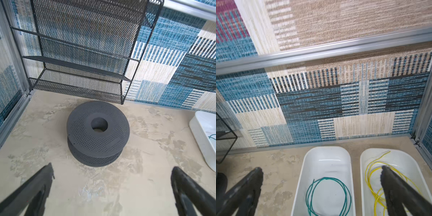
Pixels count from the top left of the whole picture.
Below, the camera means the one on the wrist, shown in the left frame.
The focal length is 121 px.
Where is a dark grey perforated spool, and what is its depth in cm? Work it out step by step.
Location: (82, 131)
Endpoints: (67, 133), (129, 133)
Apparent size = 129 - 67 = 62 px
Real size ≈ 18.8 cm
Distance from the camera = focal length × real size / apparent size = 121 × 18.8 / 62 = 36.7 cm
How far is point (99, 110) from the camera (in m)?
0.428
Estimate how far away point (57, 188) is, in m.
0.310
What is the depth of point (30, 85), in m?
0.393
